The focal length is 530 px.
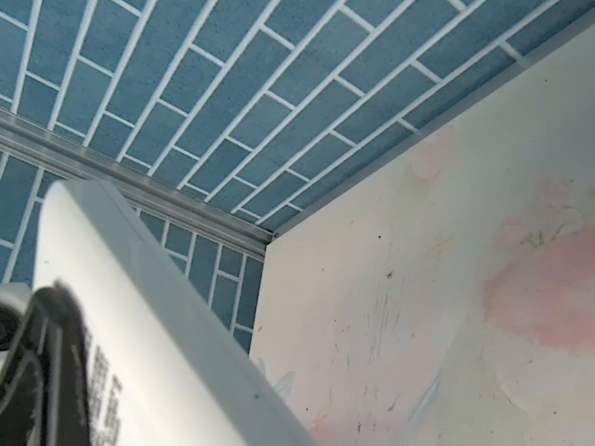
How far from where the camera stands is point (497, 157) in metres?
0.440

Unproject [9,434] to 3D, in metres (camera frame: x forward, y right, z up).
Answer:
(0.134, -0.076, -0.053)

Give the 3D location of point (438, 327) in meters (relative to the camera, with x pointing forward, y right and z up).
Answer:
(0.420, 0.114, -0.081)

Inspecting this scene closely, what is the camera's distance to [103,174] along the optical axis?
719mm

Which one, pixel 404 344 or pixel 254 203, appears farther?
pixel 254 203

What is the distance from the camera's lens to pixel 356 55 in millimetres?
524

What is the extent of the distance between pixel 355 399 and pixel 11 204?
47.1 cm

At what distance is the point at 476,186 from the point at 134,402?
0.397 metres

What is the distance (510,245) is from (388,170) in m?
0.200

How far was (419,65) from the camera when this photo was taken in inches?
20.54

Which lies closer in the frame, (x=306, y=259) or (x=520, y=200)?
(x=520, y=200)

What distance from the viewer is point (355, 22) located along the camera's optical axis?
49.3 centimetres

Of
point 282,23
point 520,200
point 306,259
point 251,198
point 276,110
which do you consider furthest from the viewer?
point 251,198

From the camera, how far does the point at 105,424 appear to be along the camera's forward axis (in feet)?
0.350

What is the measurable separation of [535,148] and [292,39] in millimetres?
233

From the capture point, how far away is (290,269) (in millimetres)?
678

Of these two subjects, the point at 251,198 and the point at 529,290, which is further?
the point at 251,198

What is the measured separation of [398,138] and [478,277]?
23.8 cm

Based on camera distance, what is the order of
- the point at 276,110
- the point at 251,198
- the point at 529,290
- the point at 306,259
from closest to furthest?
the point at 529,290, the point at 276,110, the point at 306,259, the point at 251,198

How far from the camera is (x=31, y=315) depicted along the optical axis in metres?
0.120

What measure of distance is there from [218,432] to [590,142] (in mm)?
366

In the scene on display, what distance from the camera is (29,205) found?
67.2 cm

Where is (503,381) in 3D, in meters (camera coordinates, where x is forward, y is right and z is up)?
(0.347, 0.140, -0.102)
